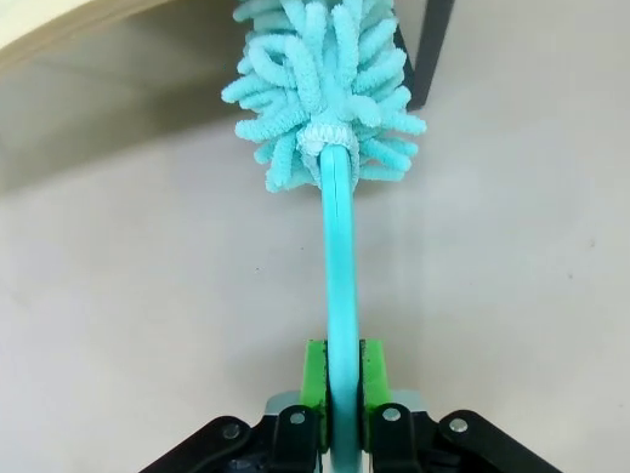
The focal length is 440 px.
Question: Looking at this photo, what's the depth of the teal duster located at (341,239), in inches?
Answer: The depth is 5.1 in.

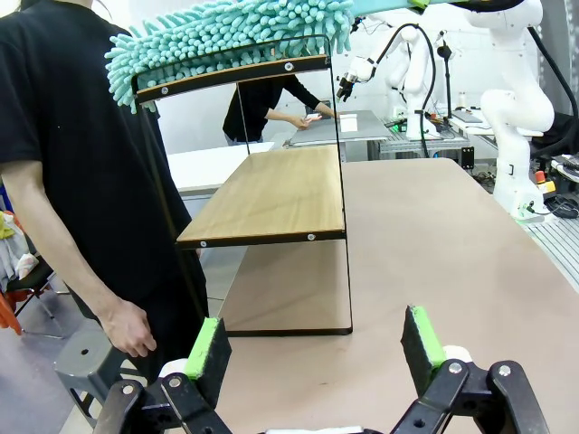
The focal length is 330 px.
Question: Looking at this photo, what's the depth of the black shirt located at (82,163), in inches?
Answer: The depth is 17.7 in.

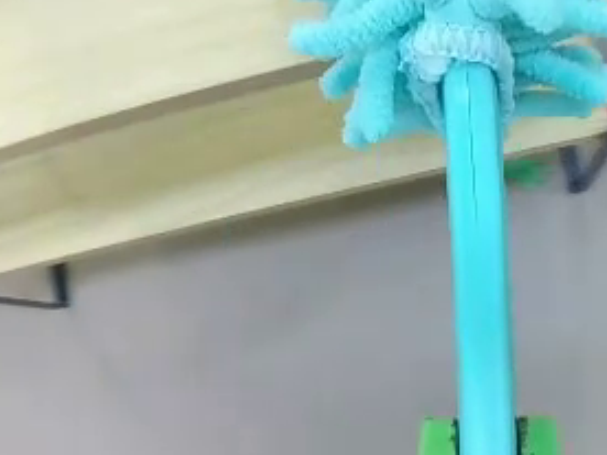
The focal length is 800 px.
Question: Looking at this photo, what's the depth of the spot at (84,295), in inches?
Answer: The depth is 23.8 in.

